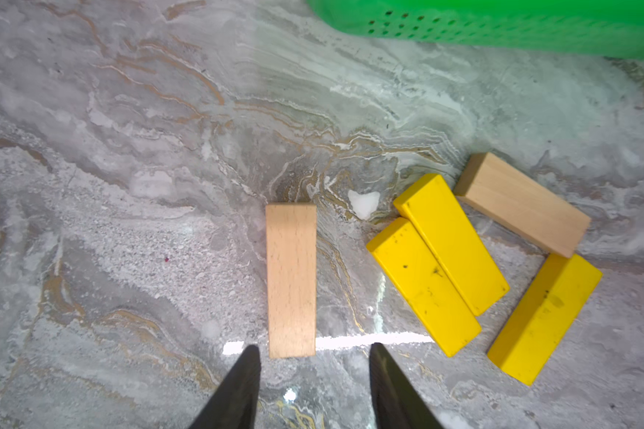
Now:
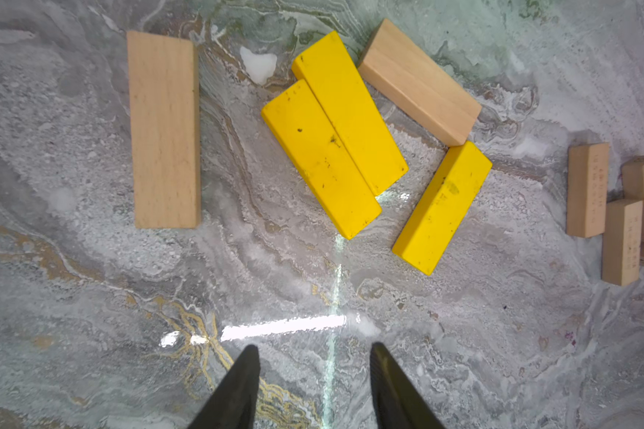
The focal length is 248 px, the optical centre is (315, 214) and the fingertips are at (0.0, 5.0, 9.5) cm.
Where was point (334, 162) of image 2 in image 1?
[436, 290]
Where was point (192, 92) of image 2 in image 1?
[314, 246]
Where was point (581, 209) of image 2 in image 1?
out of view
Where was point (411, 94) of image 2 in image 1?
[514, 219]
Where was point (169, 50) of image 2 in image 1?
[298, 216]
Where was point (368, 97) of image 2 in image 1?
[471, 228]
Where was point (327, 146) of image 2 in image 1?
[430, 277]
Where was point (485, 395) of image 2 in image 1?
out of view
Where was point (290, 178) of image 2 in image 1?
[390, 296]
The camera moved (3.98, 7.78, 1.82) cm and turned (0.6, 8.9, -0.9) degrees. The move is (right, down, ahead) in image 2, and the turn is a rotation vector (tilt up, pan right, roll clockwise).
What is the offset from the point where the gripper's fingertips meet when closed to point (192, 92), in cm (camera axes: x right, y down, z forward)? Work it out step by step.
Match in image 1: (314, 246)
Lens distortion: small
Corrected for the turn = (314, 246) rotated by (-0.6, -8.9, 0.9) degrees = (275, 249)
Shift in y = 249 - 92 = 157 px
Pixels from centre = 249 - 214 = 35 px
Depth = (focal length * move down - pixels from centre * move ahead) / shift = (248 * 7.78 - 35 * 1.82) / 157 = (1929.44 - 63.7) / 157 = 1865.74 / 157 = 11.9 cm
Right of the camera ≈ -5.9 cm
Down from the camera ≈ -5.5 cm
Offset = (right, down, depth) - fingertips = (-5.9, -5.5, 11.9) - (0.0, 5.0, 9.5) = (-5.9, -10.5, 2.4) cm
Between the fingers? no
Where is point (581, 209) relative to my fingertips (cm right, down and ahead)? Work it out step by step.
Match in image 1: out of view, so can't triangulate
Depth ≈ 21.6 cm
Right of the camera = (x - centre x) * depth / focal length = (581 - 315) * 21.6 / 248 = 23.2 cm
Down from the camera = (y - centre y) * depth / focal length = (209 - 214) * 21.6 / 248 = -0.4 cm
Offset = (right, down, depth) - fingertips = (23.2, -0.4, 21.6) - (0.0, 5.0, 9.5) = (23.2, -5.4, 12.1) cm
Between the fingers? no
